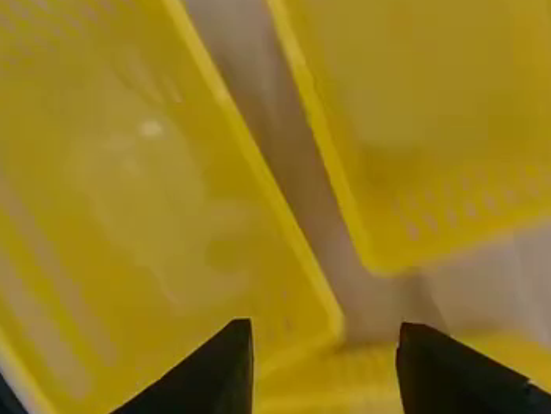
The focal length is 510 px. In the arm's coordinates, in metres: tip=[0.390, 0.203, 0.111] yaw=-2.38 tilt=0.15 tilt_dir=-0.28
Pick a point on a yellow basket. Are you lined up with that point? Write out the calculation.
Yellow basket: at (501, 79)
Going straight down, the gripper lands at: (327, 233)
Offset right in the image ≈ 0.069 m
Offset up in the image ≈ 0.063 m
Image right, in the arm's axes = (cos(yaw), sin(yaw)) = (cos(-2.38), sin(-2.38)) = (-0.724, -0.690)
Image up, in the arm's axes = (-sin(yaw), cos(yaw)) = (0.690, -0.724)
Move = offset right × image right + offset up × image up = 0.069 × (-0.724, -0.690) + 0.063 × (0.690, -0.724) = (-0.006, -0.093) m
Target = tip + move = (0.390, 0.203) + (-0.006, -0.093) = (0.384, 0.110) m
Distance to move = √((-0.006)² + (-0.093)²) = 0.093 m
Lined up (within 0.02 m)? 0.093 ≥ 0.02, so no
